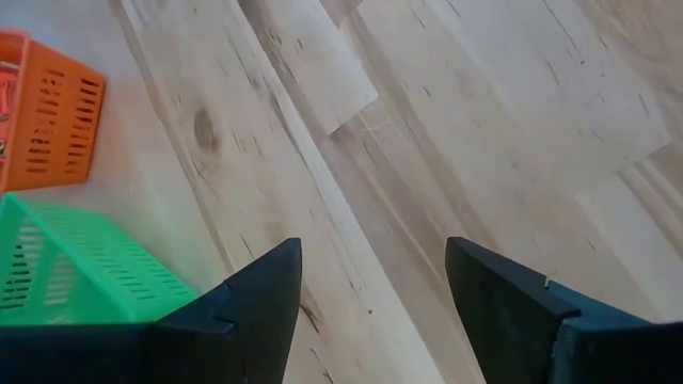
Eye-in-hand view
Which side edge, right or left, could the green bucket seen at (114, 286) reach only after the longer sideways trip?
right
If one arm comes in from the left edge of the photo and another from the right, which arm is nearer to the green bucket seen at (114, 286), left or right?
left
